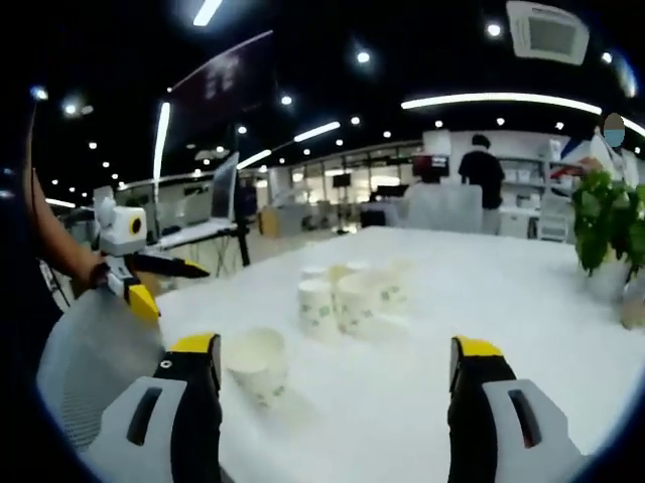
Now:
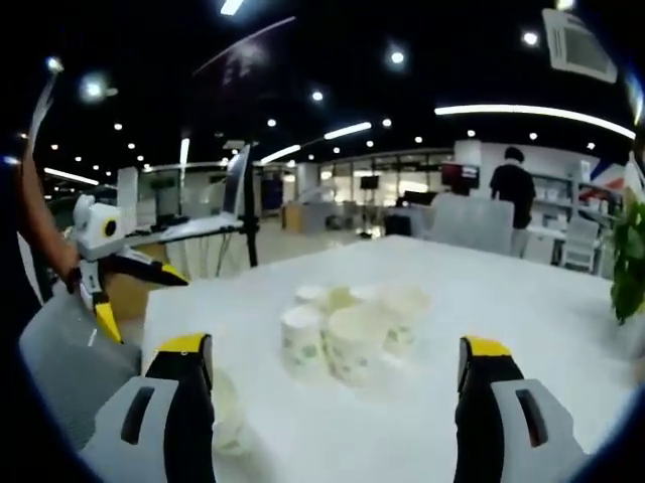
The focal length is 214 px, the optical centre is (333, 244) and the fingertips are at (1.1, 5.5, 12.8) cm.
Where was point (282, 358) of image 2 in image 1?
[299, 325]
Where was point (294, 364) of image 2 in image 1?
[312, 326]
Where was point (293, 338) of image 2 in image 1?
[310, 302]
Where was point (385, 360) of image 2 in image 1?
[383, 317]
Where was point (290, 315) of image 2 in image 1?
[304, 285]
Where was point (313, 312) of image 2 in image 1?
[322, 281]
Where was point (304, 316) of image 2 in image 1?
[316, 284]
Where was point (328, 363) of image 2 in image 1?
[338, 322]
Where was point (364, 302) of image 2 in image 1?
[361, 270]
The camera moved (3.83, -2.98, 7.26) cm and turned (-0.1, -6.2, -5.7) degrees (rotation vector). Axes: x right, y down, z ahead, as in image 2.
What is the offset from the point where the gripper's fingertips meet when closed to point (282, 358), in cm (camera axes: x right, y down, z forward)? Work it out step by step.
In image 1: (299, 325)
Lens distortion: too large to triangulate
Depth by eye: about 27.3 cm
Right of the camera: about -7.4 cm
Down from the camera: about 16.8 cm
Offset = (right, down, depth) - fingertips = (-7.4, 16.8, 27.3) - (1.1, 5.5, 12.8) = (-8.5, 11.3, 14.5) cm
Between the fingers? no
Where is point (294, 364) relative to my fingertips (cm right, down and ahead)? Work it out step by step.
In image 1: (312, 326)
Lens distortion: too large to triangulate
Depth by eye: about 24.1 cm
Right of the camera: about -5.0 cm
Down from the camera: about 15.7 cm
Offset = (right, down, depth) - fingertips = (-5.0, 15.7, 24.1) - (1.1, 5.5, 12.8) = (-6.1, 10.2, 11.3) cm
Between the fingers? no
